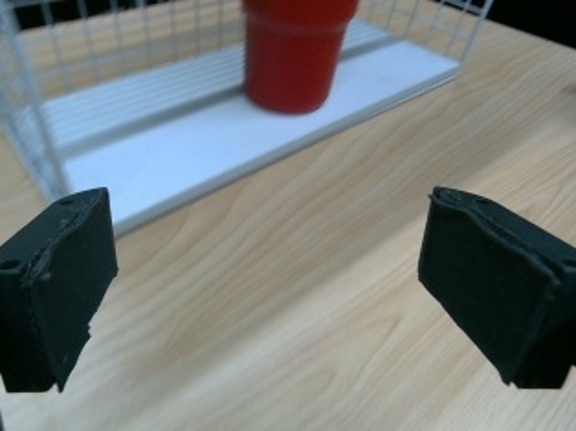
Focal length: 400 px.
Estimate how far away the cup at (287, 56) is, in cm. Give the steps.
Real span ≈ 6.7 cm
Edges: (246, 56), (338, 56)
Span in the image = 338 - 246 = 92 px
Depth = focal length · real span / span in the image = 400 · 6.7 / 92 = 29.1 cm
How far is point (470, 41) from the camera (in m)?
0.39
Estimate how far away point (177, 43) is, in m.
0.43
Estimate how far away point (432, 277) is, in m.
0.10
